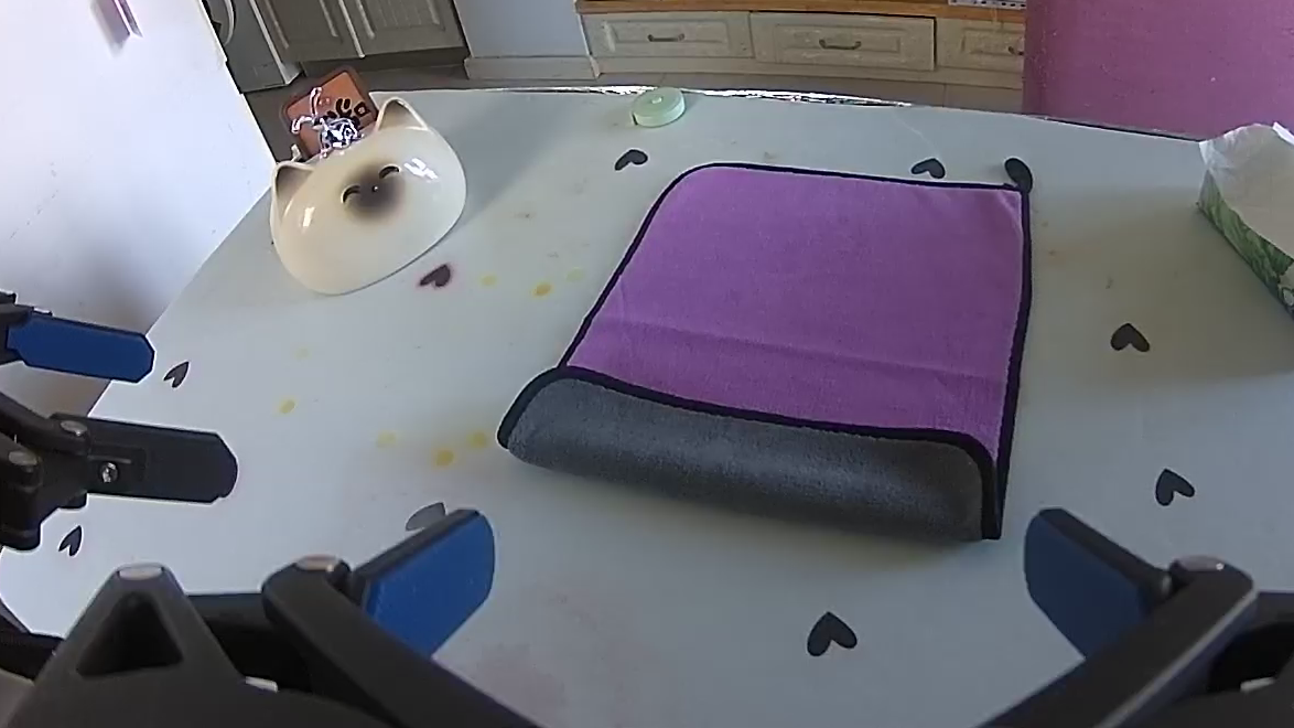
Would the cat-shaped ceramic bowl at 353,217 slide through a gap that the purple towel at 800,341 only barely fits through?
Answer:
yes
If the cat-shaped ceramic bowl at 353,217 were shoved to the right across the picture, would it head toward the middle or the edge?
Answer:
the middle
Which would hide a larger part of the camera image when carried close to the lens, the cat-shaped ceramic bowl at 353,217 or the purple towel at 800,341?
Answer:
the purple towel
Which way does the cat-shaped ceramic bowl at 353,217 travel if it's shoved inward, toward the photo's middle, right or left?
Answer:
right
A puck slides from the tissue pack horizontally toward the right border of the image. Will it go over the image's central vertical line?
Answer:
no
